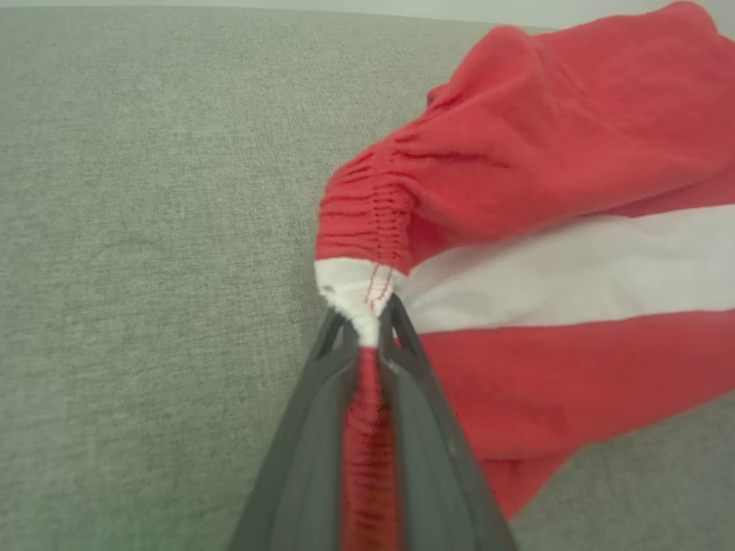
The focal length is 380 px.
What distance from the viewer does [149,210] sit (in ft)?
0.42

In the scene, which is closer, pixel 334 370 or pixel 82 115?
pixel 334 370

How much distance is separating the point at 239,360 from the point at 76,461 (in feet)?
0.15

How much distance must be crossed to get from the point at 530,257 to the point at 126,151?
15.9 cm

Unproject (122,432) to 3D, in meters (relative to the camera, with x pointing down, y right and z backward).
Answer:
(0.041, -0.064, -0.091)

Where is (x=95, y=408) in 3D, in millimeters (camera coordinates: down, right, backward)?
(35, -72, -93)

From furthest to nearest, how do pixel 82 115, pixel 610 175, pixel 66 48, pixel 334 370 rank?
pixel 66 48 > pixel 82 115 > pixel 610 175 > pixel 334 370

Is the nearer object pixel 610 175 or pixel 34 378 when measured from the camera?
pixel 34 378

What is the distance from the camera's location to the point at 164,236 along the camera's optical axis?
124 millimetres

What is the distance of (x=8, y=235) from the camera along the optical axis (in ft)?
0.37

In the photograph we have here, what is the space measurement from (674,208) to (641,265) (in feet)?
0.11

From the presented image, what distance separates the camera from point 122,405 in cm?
9.5

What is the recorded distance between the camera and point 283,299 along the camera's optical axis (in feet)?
0.40

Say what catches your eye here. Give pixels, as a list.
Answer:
- cloth (589, 191)

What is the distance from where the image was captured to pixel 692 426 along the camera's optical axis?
0.423ft

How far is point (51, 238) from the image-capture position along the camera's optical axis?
0.382 feet

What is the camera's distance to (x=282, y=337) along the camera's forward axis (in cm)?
11.4

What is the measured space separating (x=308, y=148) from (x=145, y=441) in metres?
0.13
